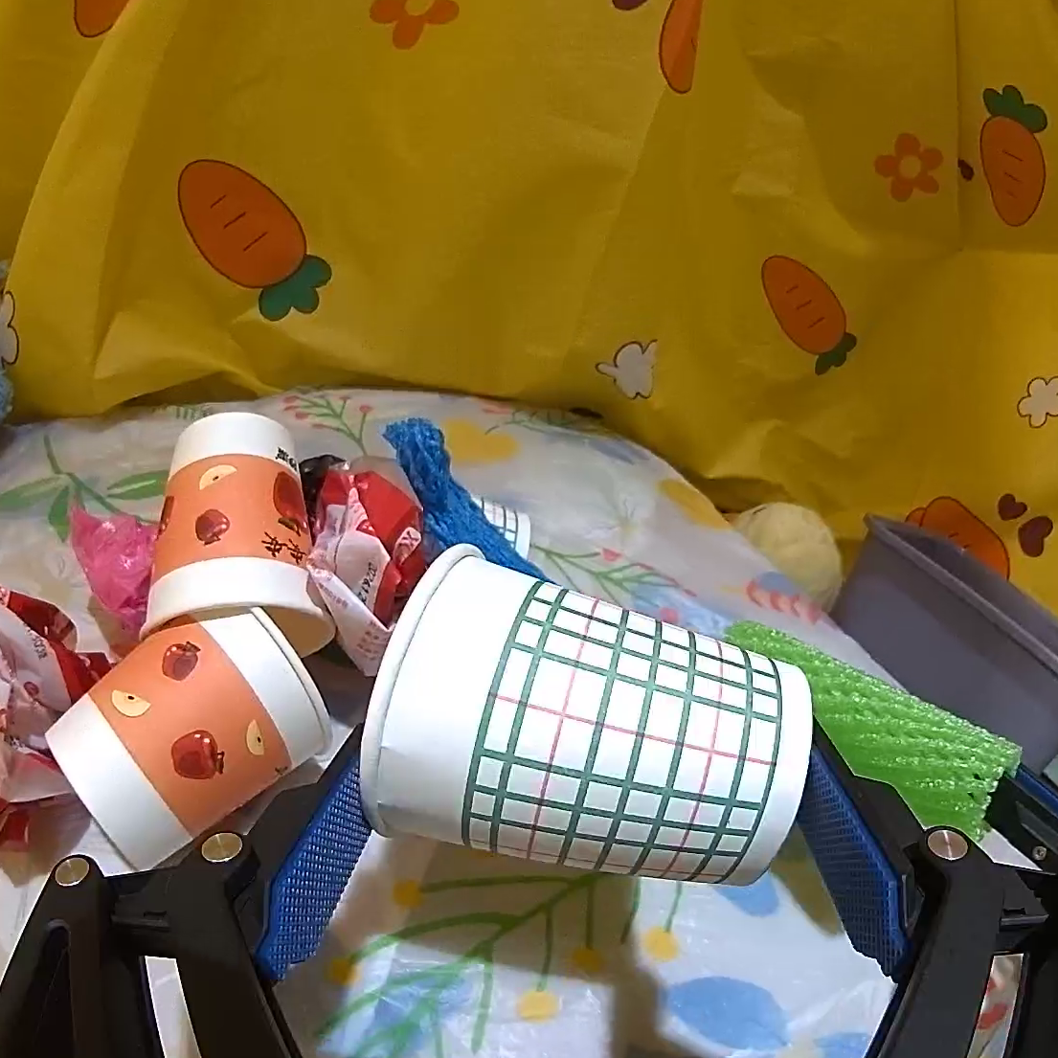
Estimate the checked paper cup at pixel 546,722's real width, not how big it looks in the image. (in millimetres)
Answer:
49
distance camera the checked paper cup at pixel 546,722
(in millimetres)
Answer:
92
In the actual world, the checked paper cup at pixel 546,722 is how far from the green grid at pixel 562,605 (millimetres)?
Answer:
24
